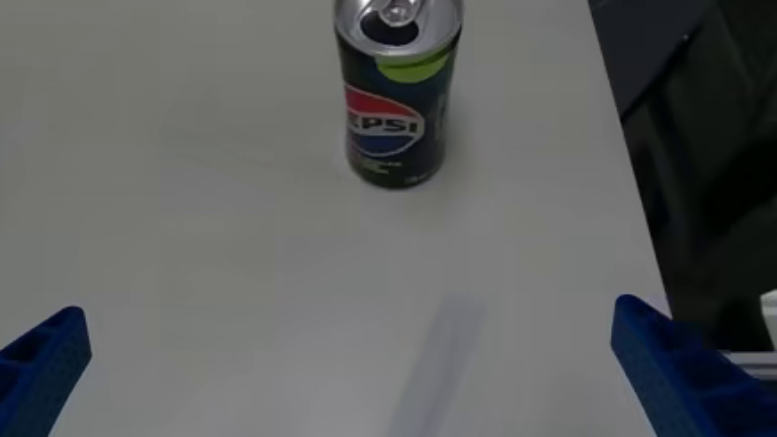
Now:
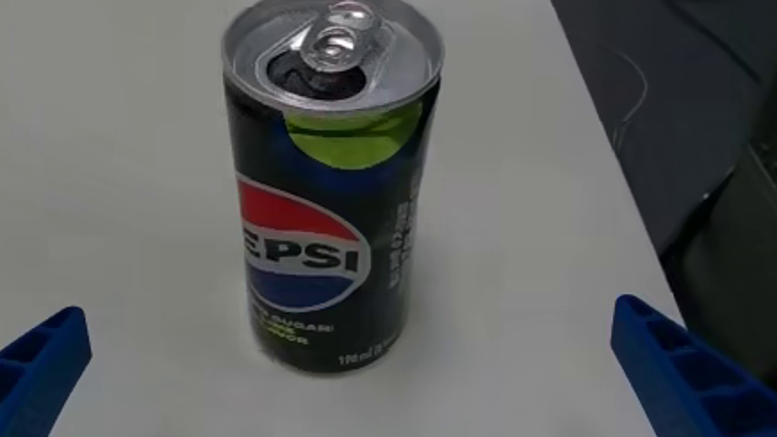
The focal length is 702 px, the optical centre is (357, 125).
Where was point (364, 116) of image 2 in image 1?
[418, 57]
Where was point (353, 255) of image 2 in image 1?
[414, 124]
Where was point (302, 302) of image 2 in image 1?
[383, 150]
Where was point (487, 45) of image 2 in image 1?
out of view
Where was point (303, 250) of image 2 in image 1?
[384, 122]
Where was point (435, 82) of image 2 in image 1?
[459, 29]
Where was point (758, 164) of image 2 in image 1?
[721, 17]
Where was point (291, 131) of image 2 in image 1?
[378, 64]
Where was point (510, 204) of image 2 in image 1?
[516, 71]
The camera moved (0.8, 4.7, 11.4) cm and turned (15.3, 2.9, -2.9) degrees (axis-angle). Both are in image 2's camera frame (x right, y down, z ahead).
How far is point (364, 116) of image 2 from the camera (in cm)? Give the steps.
Match in image 1: (418, 57)
Lens distortion: small
With the camera's turn undone = (418, 57) rotated by (-15.3, -2.9, 2.9) degrees = (381, 248)
Disparity in y = 248 - 116 = 132 px
Pixels from centre = 248 - 125 = 123 px
Depth = (focal length × move down - pixels from centre × move ahead) / disparity = (702 × 4.7 - 123 × 11.4) / 132 = (3299.4 - 1402.2) / 132 = 1897.2 / 132 = 14.4 cm
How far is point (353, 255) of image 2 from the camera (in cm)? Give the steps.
Match in image 1: (414, 124)
Lens distortion: small
With the camera's turn undone = (414, 124) rotated by (-15.3, -2.9, 2.9) degrees = (375, 318)
Disparity in y = 318 - 255 = 63 px
Pixels from centre = 318 - 125 = 193 px
Depth = (focal length × move down - pixels from centre × move ahead) / disparity = (702 × 4.7 - 193 × 11.4) / 63 = (3299.4 - 2200.2) / 63 = 1099.2 / 63 = 17.4 cm
